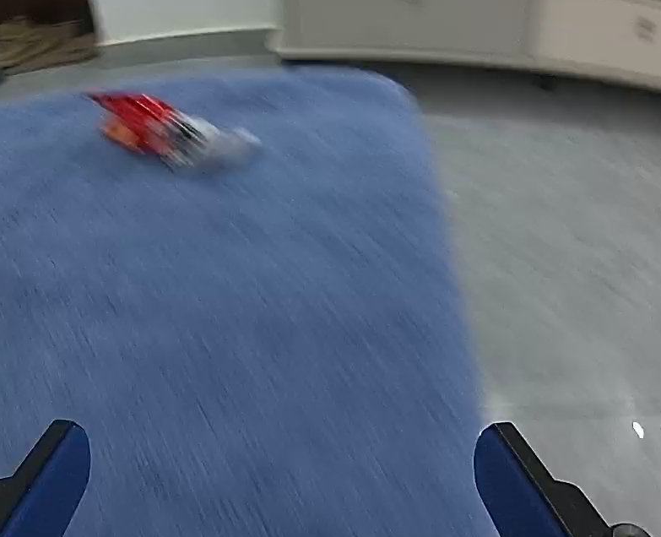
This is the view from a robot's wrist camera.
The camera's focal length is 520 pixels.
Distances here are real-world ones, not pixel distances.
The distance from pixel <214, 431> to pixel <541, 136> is 47.6 inches.
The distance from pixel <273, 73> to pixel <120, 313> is 8.6 inches.
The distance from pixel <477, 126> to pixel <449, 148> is 5.3 inches.
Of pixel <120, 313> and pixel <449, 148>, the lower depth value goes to pixel <120, 313>.
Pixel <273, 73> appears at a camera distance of 13.9 inches.
